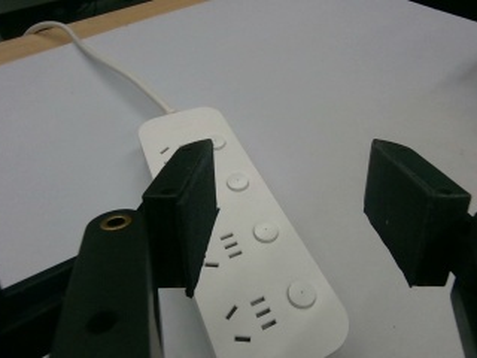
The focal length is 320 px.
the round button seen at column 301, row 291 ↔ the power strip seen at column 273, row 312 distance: 1.8 cm.
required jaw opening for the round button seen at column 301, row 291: 1.4 cm.
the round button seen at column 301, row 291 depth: 17.0 cm.
